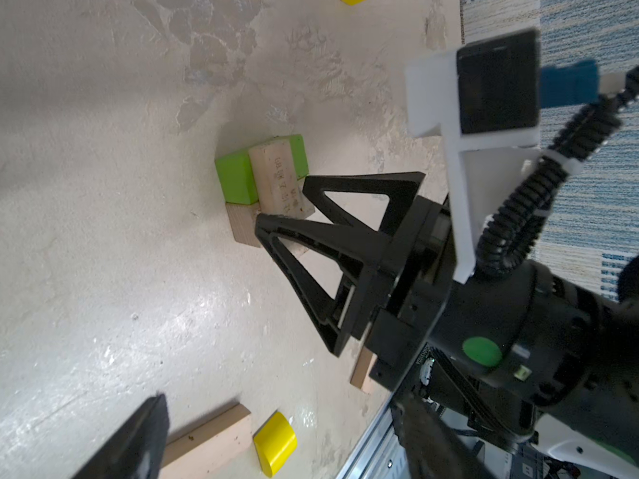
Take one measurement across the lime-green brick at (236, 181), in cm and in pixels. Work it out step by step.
Physical span ≈ 3.2 cm
Endpoints: (230, 154), (242, 204)
Apparent span = √((242 − 230)² + (204 − 154)²) = 51 px
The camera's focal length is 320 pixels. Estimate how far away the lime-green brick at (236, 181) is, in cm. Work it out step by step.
Depth = focal length × physical span ÷ apparent span = 320 × 3.2 ÷ 51 = 20.1 cm
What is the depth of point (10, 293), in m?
0.151
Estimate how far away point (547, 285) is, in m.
0.144
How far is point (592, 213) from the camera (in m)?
0.542
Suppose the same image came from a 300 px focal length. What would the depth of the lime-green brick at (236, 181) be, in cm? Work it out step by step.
Depth = focal length × physical span ÷ apparent span = 300 × 3.2 ÷ 51 = 18.8 cm
